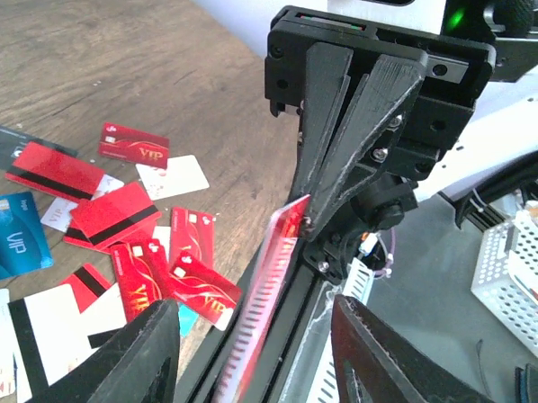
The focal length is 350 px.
**Question:** A gripper sweeps horizontally across the image from the right edge to the left edge. Which does it pass first, the white card at (183, 177) or the red VIP card at (40, 168)?
**Answer:** The white card

**Question:** If the red VIP card at (40, 168) is tapped gently on its right side as the camera sees it, so it shifts a bit, are the white card at (183, 177) and the red VIP card at (40, 168) further apart or closer together afterwards?
**Answer:** Further apart

